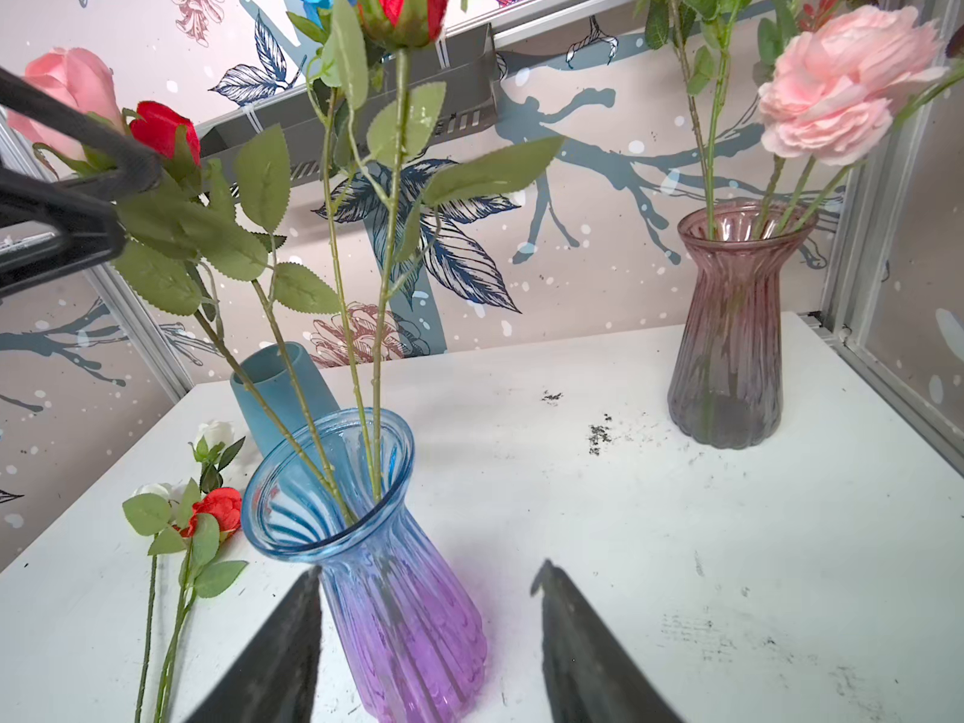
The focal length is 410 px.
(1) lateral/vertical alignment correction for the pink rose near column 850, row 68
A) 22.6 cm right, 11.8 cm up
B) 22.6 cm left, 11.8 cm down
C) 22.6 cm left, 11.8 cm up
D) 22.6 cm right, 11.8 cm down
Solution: A)
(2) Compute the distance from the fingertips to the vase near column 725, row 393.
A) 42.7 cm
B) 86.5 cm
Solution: A)
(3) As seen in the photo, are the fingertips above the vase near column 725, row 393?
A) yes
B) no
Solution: B)
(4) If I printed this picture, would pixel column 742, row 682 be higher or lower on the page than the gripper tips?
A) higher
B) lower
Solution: B)
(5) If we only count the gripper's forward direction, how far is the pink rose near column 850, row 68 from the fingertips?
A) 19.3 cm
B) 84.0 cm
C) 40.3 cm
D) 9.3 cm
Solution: A)
